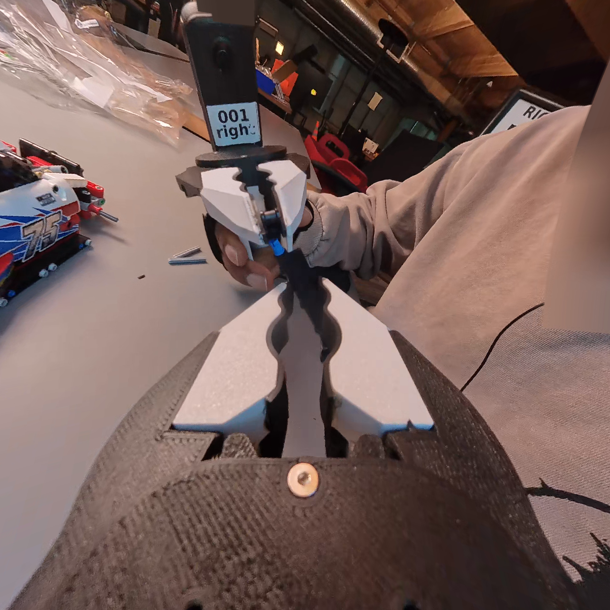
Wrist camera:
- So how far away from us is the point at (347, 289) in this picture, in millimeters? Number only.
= 381
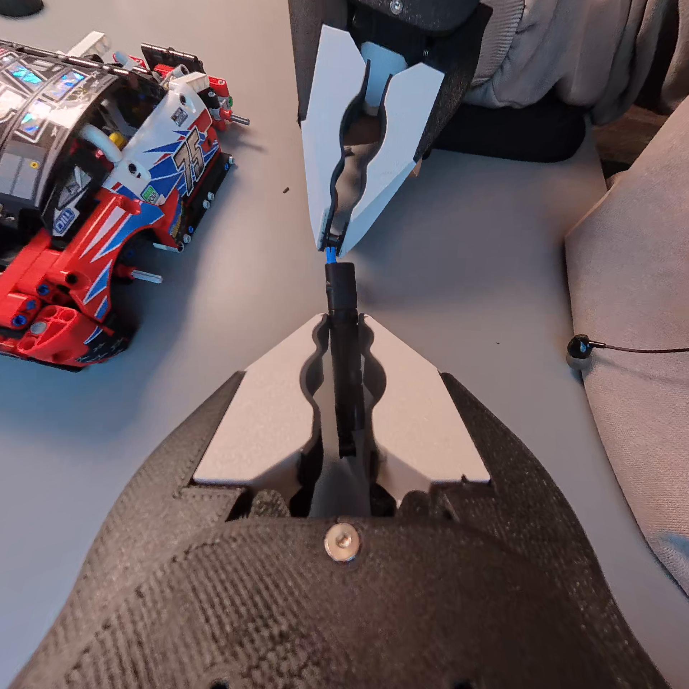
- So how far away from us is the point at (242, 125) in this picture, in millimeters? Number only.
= 245
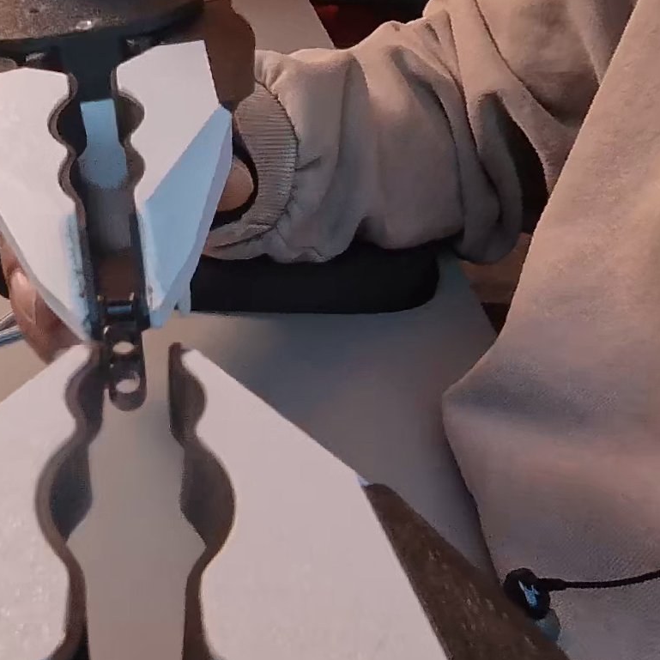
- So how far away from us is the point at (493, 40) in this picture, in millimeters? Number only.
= 383
